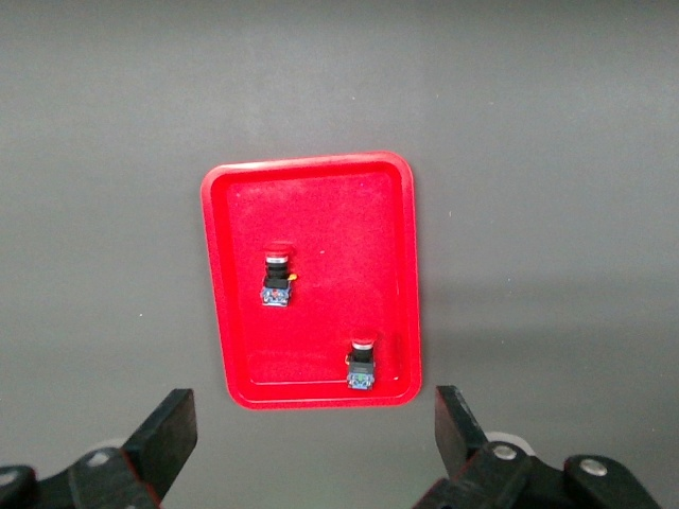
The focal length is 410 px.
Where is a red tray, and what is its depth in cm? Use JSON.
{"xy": [341, 211], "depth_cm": 53.6}
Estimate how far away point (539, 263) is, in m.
0.530
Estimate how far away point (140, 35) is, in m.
0.512
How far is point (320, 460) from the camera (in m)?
0.606
